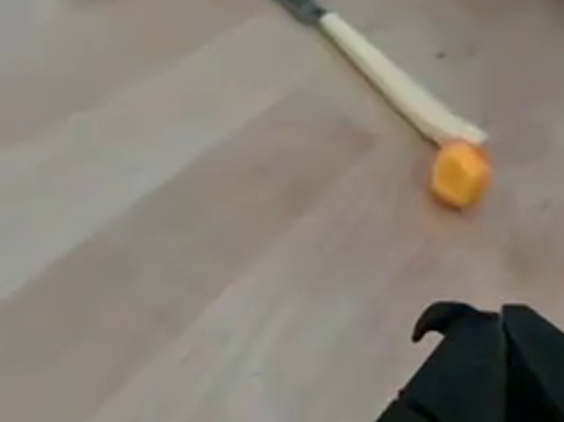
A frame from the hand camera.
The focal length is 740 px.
Checking the spot at (460, 26) against the spot at (247, 270), the farther from the camera turns out to be the spot at (460, 26).
The photo places the spot at (286, 83) at a depth of 360 mm.
In this photo, of the spot at (261, 103) and the spot at (288, 297), the one closer to the camera is the spot at (288, 297).
The photo places the spot at (238, 281) at a depth of 278 mm.
The camera sees the spot at (396, 226) at a depth of 316 mm.
